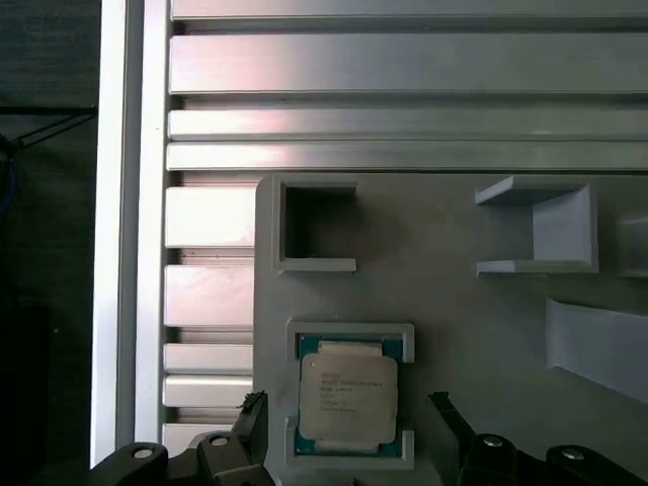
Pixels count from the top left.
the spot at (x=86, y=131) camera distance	107.1 centimeters
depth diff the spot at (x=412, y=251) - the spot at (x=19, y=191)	-87.0 centimeters
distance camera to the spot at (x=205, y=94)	20.8 centimeters
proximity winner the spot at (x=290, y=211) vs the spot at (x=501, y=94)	The spot at (x=290, y=211)
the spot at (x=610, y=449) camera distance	18.9 centimeters
